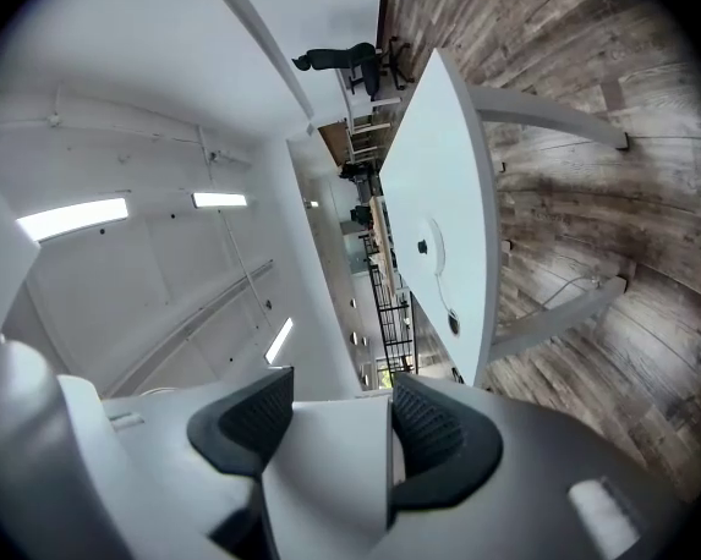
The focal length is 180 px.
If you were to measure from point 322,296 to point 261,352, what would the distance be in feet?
6.256

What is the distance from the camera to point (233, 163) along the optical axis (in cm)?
285.3

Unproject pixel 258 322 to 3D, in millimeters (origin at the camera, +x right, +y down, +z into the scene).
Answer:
(-1804, 831, 3350)

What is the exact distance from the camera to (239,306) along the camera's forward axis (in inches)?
114.36

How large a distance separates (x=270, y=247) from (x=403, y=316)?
147.94 inches

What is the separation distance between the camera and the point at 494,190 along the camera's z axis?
182 millimetres

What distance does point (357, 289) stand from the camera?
205.85 inches

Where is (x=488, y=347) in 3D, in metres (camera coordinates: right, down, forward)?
(0.223, 0.108, 0.250)

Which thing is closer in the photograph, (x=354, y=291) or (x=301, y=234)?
(x=301, y=234)

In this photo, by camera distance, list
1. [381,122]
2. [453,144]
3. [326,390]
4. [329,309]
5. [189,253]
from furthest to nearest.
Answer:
[326,390] → [329,309] → [381,122] → [189,253] → [453,144]

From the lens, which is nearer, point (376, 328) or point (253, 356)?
point (253, 356)

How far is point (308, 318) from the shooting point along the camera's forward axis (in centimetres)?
470.2

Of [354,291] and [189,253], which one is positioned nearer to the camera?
[189,253]

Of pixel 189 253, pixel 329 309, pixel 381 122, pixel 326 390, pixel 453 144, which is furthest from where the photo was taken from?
pixel 326 390

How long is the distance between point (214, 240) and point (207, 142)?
1.598 metres

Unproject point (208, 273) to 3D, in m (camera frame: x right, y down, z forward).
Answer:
(-2.073, -0.105, 2.297)

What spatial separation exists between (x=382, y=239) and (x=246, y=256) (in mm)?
2737

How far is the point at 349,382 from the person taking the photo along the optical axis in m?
5.581

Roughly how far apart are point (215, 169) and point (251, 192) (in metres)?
1.086

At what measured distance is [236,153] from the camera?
2780 mm

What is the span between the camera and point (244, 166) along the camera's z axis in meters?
3.227

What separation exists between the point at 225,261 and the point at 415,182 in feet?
10.485

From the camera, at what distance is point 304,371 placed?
16.429 ft
